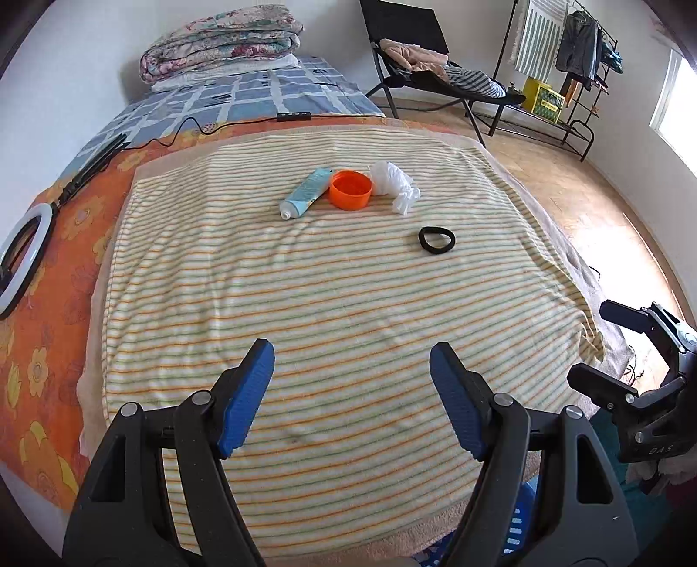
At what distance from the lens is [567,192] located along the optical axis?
1.18m

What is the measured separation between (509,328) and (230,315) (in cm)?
25.2

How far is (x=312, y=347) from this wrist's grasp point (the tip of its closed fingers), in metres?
0.07

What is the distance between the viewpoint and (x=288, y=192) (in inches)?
11.46

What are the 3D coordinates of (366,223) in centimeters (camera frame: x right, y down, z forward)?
(1.7, -5.3, 27.4)

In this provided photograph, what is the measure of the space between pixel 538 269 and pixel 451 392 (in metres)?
0.29

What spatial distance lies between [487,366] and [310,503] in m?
0.18

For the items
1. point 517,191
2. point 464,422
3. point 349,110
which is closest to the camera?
point 464,422

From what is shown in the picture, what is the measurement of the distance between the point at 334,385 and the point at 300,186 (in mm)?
212

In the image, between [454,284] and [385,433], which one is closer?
[385,433]

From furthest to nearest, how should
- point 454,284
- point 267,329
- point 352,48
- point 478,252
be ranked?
point 352,48 > point 478,252 > point 454,284 > point 267,329

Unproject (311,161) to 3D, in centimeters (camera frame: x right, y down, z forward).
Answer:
(-5.0, -15.0, 33.1)

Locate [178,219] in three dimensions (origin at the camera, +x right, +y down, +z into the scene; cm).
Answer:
(-19.0, -6.2, 25.1)

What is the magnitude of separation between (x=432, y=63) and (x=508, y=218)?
1146 millimetres

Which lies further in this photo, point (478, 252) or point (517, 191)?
point (517, 191)

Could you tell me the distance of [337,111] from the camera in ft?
1.80

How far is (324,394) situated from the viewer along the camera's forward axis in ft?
0.57

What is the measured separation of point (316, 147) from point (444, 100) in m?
1.73

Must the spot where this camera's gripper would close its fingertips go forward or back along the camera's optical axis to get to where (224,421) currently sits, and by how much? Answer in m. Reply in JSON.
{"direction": "back", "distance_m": 0.067}

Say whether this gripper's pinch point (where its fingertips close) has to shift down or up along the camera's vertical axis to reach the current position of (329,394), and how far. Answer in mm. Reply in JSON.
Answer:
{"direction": "down", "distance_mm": 49}

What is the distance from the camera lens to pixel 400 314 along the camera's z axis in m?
0.22

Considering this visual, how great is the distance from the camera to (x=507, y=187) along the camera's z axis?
1.253ft

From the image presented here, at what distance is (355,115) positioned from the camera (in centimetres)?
50.7

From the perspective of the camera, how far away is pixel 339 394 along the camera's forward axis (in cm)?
17.6

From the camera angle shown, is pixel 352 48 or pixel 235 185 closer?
pixel 235 185

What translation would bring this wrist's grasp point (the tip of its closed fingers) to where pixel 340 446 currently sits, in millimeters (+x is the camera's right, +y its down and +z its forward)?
(-6, 81, 25)

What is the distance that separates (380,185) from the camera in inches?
11.16
